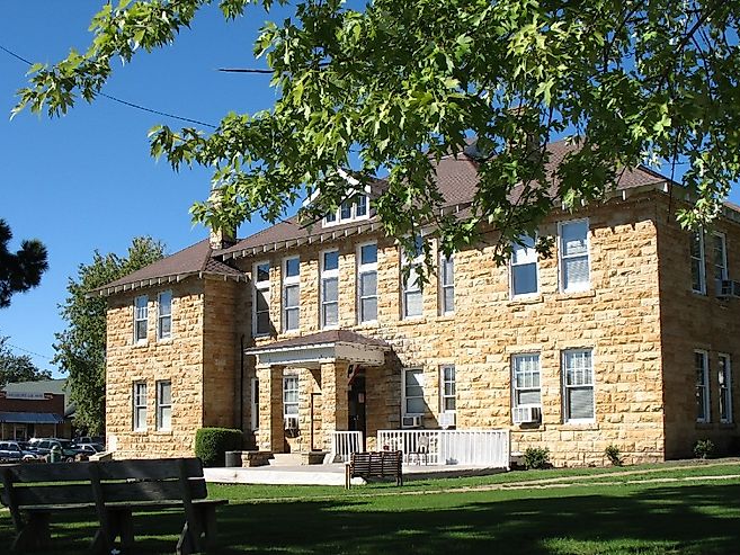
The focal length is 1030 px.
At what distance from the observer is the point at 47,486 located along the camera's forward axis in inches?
402

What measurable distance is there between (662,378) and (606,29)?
51.9 ft

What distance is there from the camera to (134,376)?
3660 centimetres

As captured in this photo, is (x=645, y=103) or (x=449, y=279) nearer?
(x=645, y=103)

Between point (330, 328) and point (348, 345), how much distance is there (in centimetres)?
329

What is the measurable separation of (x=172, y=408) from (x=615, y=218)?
55.8ft

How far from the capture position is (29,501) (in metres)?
10.2

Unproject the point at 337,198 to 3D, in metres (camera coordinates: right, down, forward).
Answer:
(-0.36, -0.87, 11.32)

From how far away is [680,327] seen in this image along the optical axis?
81.1ft

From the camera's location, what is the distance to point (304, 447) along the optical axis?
30.5 meters

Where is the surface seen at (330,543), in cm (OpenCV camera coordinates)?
(-40, 268, 1038)

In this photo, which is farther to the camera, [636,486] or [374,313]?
[374,313]

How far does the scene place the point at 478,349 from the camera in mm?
27275

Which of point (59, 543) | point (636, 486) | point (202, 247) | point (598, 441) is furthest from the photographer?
point (202, 247)

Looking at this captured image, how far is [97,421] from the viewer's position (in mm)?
62477

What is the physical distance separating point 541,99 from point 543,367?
649 inches

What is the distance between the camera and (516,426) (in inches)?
1031

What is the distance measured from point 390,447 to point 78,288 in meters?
38.7

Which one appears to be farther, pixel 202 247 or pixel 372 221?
pixel 202 247

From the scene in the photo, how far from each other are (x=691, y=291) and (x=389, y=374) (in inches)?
347

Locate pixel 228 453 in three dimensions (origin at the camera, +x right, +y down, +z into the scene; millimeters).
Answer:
(-4216, 5219, 30596)

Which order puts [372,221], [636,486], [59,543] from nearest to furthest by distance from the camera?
[59,543] < [636,486] < [372,221]

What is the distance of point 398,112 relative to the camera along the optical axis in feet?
27.8
